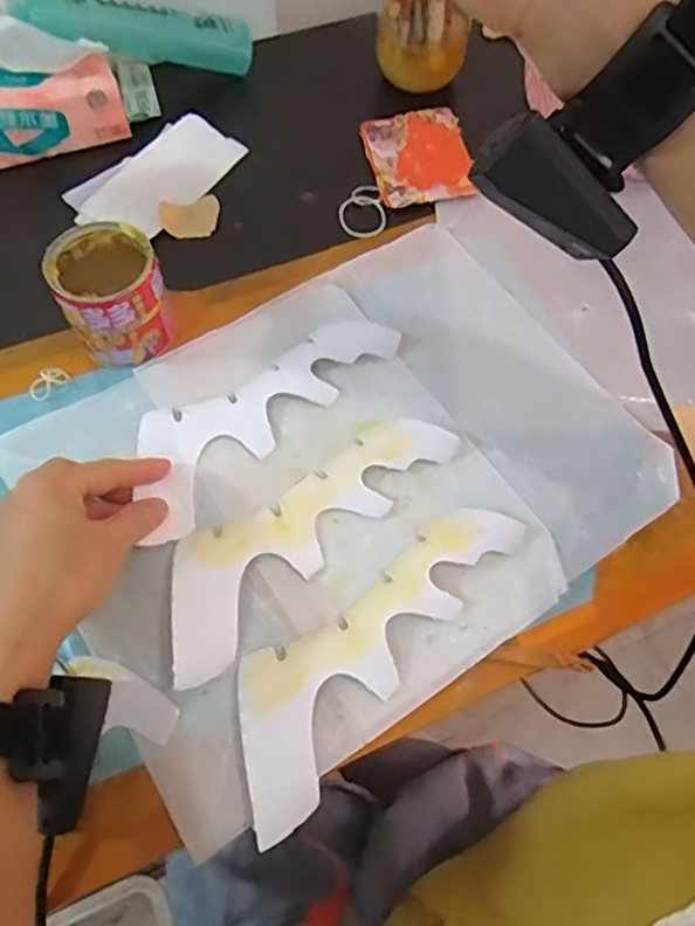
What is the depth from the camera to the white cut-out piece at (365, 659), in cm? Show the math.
Opposite edges: (514, 518), (260, 848)
True span across the line of sight: about 22.8 cm
Span in the image = sqrt((514 - 260)^2 + (848 - 518)^2) = 416 px
Focal length: about 670 px
Distance = focal length * true span / span in the image = 670 * 22.8 / 416 = 36.7 cm
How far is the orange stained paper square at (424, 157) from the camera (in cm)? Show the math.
Opposite edges: (371, 169), (467, 149)
True span across the line of sight: about 8.0 cm
Span in the image = sqrt((467 - 371)^2 + (169 - 149)^2) = 98 px
Distance = focal length * true span / span in the image = 670 * 8.0 / 98 = 54.7 cm
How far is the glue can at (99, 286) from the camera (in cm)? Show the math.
Opposite edges: (76, 226), (144, 363)
True span across the line of sight: about 9.9 cm
Span in the image = sqrt((144 - 76)^2 + (363 - 226)^2) = 153 px
Distance = focal length * true span / span in the image = 670 * 9.9 / 153 = 43.4 cm
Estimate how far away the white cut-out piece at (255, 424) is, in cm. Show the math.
Opposite edges: (139, 544), (389, 327)
True span across the line of sight: about 21.5 cm
Span in the image = sqrt((389 - 139)^2 + (544 - 327)^2) = 331 px
Distance = focal length * true span / span in the image = 670 * 21.5 / 331 = 43.5 cm
